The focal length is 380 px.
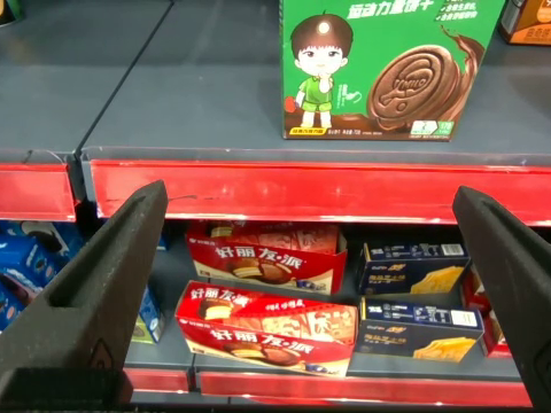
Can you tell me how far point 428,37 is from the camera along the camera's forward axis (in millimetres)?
196

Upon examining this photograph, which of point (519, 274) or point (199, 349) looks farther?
point (199, 349)

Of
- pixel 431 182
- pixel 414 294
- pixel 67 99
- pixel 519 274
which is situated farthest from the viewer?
pixel 414 294

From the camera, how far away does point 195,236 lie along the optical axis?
569mm

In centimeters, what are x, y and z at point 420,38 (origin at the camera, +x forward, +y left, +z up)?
(19.6, -7.8, 9.0)

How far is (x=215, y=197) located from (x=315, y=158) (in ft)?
0.253

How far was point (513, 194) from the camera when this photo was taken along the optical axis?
241mm

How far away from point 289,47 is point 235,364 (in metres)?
0.459

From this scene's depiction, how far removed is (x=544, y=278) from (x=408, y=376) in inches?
19.62

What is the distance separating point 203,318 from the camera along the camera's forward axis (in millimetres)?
488

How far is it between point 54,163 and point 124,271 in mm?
216

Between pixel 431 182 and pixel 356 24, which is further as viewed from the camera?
pixel 431 182

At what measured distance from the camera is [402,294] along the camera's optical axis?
0.604 meters

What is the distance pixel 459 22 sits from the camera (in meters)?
0.190

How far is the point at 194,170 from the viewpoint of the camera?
25.8 centimetres

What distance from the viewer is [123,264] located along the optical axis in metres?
0.089

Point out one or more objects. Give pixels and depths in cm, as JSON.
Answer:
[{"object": "green biscuit box", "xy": [387, 57], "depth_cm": 20.5}]

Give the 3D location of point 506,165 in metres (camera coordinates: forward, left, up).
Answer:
(0.234, -0.148, 0.026)
